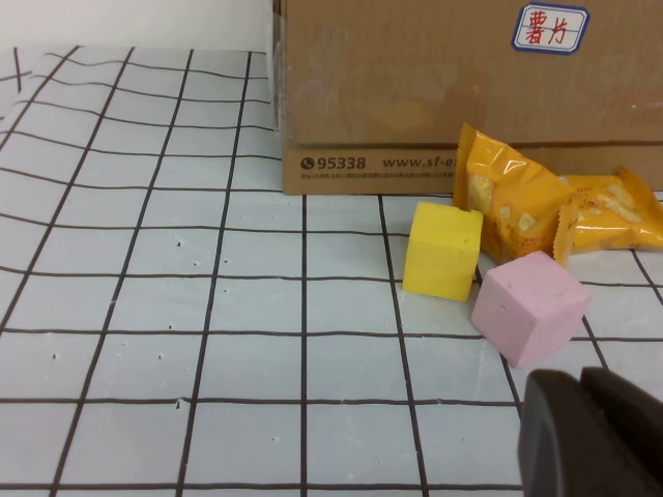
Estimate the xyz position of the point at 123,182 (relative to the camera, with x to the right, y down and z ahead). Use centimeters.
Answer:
(-12.7, -4.6, 39.2)

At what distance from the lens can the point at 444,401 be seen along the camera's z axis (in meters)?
0.279

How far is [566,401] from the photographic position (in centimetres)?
9.6

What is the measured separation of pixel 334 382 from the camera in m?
0.284

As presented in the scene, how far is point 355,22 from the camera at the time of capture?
0.311 m

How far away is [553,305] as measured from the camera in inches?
10.83

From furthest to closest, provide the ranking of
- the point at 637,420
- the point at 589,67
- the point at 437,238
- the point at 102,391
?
1. the point at 589,67
2. the point at 437,238
3. the point at 102,391
4. the point at 637,420

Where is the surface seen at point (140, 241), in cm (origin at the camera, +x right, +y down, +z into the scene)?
(-10.5, -0.9, 35.1)

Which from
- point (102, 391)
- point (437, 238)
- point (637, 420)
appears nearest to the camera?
point (637, 420)

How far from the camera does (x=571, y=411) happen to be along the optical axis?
3.67 inches

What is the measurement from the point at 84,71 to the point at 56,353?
0.281 meters

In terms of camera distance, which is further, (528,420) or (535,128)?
(535,128)

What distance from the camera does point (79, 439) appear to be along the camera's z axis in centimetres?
25.9

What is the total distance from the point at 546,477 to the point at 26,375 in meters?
0.250

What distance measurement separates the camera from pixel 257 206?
1.243 feet

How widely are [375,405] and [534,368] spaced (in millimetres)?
80

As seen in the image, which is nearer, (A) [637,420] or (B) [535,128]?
(A) [637,420]

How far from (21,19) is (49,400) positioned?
0.367 m

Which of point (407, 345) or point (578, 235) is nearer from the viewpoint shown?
point (407, 345)

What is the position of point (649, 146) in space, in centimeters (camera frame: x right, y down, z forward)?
(19.5, -6.7, 38.2)

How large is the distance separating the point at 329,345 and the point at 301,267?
56 millimetres

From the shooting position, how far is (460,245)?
0.303m

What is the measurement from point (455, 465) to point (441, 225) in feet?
0.385
